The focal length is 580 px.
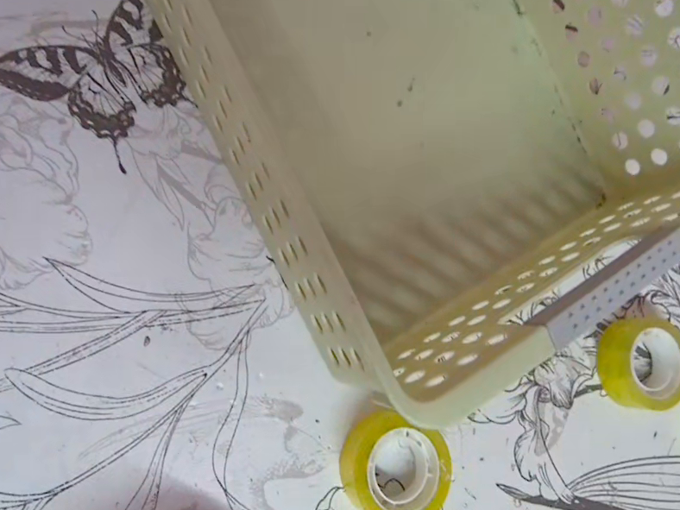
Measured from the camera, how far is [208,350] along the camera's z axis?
9.93 inches

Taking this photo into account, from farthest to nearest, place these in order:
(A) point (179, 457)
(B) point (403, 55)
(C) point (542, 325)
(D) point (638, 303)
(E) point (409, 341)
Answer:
(D) point (638, 303), (B) point (403, 55), (E) point (409, 341), (A) point (179, 457), (C) point (542, 325)

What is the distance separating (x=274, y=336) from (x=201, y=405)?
0.043m

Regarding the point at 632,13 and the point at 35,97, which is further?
the point at 632,13

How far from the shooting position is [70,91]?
0.824 ft

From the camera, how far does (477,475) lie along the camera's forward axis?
0.284 m

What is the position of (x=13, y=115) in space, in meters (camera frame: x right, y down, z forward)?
(-0.137, -0.054, 0.242)

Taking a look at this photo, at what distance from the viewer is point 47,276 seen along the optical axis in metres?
0.235

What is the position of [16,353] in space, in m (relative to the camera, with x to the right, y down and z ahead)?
(-0.130, 0.037, 0.227)

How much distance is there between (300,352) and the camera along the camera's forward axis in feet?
0.872

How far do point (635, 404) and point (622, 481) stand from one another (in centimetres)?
4.0

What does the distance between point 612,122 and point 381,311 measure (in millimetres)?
163

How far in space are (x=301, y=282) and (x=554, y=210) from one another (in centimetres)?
15.9

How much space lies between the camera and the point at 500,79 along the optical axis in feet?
1.078

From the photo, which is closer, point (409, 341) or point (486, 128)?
point (409, 341)

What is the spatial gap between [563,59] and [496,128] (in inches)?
2.14

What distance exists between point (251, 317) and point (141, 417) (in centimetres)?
6.1

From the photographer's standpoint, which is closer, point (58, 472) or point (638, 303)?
point (58, 472)

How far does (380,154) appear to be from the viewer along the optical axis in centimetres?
29.6

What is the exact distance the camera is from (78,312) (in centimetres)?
23.7

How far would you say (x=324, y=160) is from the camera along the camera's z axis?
286 millimetres

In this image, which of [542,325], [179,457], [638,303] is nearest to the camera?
[542,325]

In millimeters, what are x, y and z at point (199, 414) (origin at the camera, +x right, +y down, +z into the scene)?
(-61, 65, 246)
